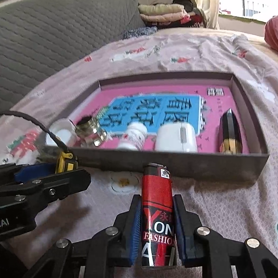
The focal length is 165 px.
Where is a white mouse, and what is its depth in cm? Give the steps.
Pixel: (177, 137)
Edge pixels: (156, 135), (196, 137)
Apparent size = sqrt((196 - 156)^2 + (137 - 135)^2) = 40 px
Actual size ≈ 4.2 cm
Depth = focal length * actual size / apparent size = 165 * 4.2 / 40 = 17.3 cm
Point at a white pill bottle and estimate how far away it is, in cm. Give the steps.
Pixel: (133, 135)
Edge pixels: (124, 133), (145, 142)
Apparent size = sqrt((145 - 124)^2 + (142 - 133)^2) = 23 px
Actual size ≈ 2.5 cm
Depth = focal length * actual size / apparent size = 165 * 2.5 / 23 = 17.9 cm
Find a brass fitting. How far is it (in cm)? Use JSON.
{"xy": [90, 129], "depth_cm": 20.1}
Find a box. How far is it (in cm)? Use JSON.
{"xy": [186, 166], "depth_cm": 15.2}
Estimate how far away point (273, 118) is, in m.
0.204
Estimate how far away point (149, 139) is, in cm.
20.6
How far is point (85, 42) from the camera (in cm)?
79.0
